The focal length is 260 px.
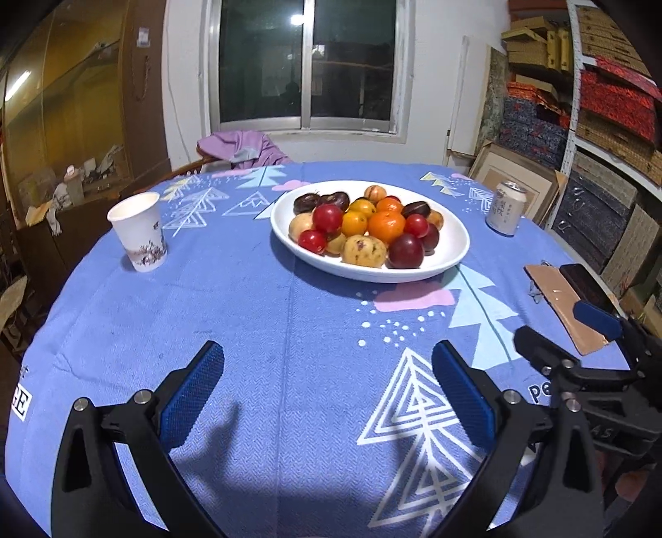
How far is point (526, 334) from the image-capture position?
0.116 m

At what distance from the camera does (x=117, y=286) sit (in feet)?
0.770

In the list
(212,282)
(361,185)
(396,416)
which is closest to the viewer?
(396,416)

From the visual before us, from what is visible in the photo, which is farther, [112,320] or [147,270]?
[147,270]

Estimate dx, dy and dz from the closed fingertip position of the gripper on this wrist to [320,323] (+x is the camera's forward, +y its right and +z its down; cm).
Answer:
(8.9, -0.6, 1.0)

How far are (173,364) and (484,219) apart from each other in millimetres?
532

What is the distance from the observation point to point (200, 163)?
3.211 feet

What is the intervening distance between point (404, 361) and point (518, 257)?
0.293 m

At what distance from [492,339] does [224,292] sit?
0.896 feet

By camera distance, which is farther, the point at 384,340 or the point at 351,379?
the point at 384,340

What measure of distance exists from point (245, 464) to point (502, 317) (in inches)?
10.77

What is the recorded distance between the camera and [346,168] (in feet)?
1.862

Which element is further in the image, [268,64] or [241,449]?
[268,64]

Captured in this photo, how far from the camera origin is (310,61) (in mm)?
1054

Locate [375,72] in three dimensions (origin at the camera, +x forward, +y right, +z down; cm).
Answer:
(114.1, 28.2, -118.6)

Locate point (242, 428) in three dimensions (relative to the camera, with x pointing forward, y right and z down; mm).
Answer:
(142, -57, 105)

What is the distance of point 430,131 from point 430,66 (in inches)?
17.07

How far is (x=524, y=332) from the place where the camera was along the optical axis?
0.119 m

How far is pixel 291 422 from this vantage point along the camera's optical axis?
0.490 ft

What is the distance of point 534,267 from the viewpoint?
292 millimetres

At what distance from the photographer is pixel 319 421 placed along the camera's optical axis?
15.1 centimetres

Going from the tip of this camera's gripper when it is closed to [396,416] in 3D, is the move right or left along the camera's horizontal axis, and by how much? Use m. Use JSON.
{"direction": "right", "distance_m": 0.049}

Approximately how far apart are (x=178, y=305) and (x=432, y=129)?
159.7 centimetres

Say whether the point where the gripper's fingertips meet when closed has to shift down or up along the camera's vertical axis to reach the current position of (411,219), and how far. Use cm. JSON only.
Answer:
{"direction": "up", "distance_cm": 9.4}

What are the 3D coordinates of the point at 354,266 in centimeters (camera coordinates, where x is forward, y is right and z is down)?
(22.1, 2.4, -0.6)

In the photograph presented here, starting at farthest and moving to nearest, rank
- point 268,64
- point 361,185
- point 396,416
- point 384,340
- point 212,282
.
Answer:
point 268,64
point 361,185
point 212,282
point 384,340
point 396,416

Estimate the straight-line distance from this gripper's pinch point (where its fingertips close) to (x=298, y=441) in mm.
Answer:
77
